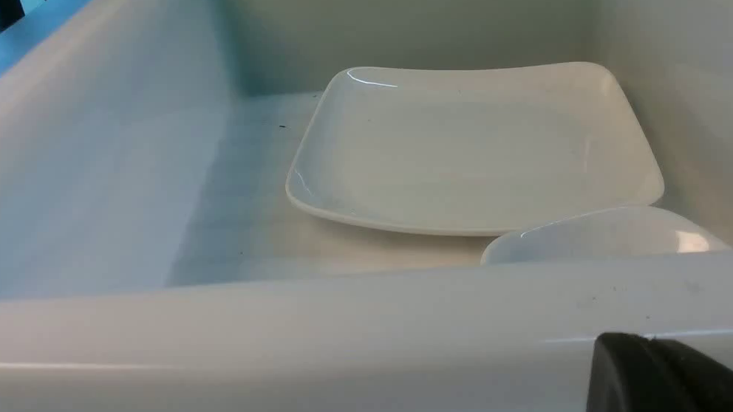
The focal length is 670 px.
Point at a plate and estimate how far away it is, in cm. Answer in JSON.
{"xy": [488, 151], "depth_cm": 46.7}
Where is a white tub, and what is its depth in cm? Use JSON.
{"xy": [104, 170], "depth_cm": 35.1}
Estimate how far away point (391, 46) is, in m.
0.59
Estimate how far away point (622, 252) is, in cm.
33.8
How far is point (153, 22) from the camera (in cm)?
44.0
